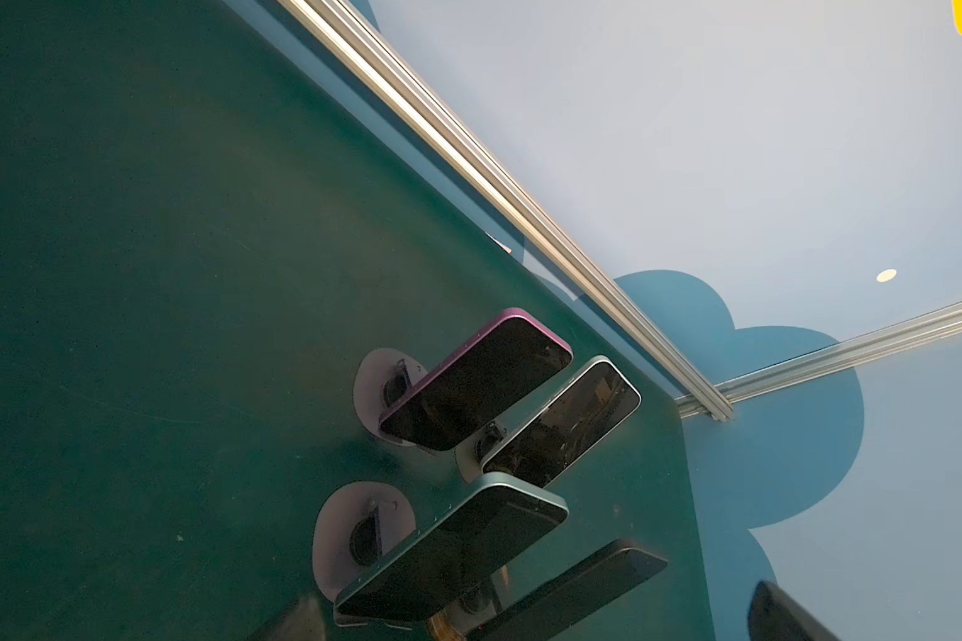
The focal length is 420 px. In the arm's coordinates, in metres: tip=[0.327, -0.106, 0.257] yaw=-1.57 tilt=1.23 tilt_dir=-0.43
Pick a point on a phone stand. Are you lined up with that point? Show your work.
Phone stand: pixel (368, 518)
Going straight down, the gripper lands at: (184, 639)
Offset right in the image ≈ 0.090 m
Offset up in the image ≈ 0.074 m
Image right, in the arm's axes = (cos(yaw), sin(yaw)) = (cos(-1.57), sin(-1.57)) = (0.001, -1.000)
Image up, in the arm's axes = (-sin(yaw), cos(yaw)) = (1.000, 0.001)
Move = offset right × image right + offset up × image up = 0.090 × (0.001, -1.000) + 0.074 × (1.000, 0.001) = (0.074, -0.090) m
New position = tip + move = (0.327, -0.106) + (0.074, -0.090) = (0.401, -0.196) m
Distance to move = √(0.074² + (-0.090)²) = 0.117 m
Lined up (within 0.02 m)? 0.117 ≥ 0.02, so no
